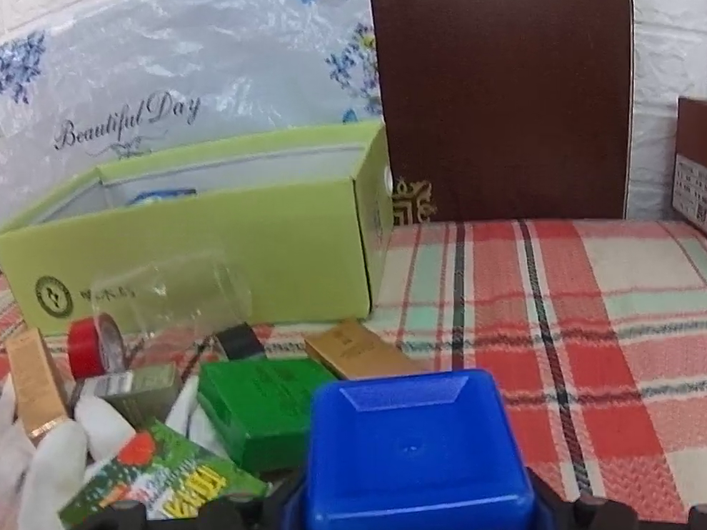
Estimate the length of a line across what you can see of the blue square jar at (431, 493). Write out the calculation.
Physical span: about 4.7 cm
Opposite edges: (307, 504), (531, 486)
Span in pixels = sqrt((531 - 307)^2 + (504 - 486)^2) = 225 px
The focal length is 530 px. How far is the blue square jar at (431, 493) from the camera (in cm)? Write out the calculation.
Distance from the camera = focal length * physical span / span in pixels = 530 * 4.7 / 225 = 11.1 cm
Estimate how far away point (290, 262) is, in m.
0.29
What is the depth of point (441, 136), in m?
0.41
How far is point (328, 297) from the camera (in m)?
0.31
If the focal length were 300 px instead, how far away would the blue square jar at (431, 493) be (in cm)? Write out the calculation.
Distance from the camera = focal length * physical span / span in pixels = 300 * 4.7 / 225 = 6.3 cm
